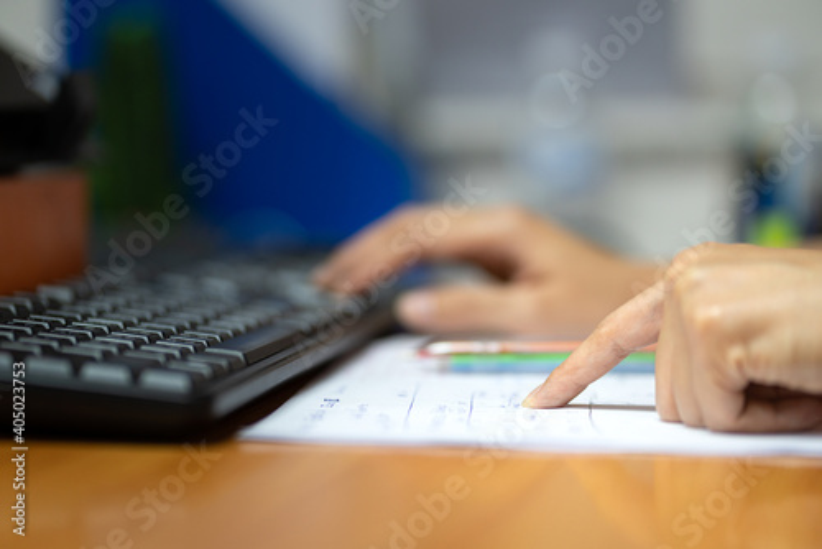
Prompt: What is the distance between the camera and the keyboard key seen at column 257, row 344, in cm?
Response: About 48.9 centimeters from the camera.

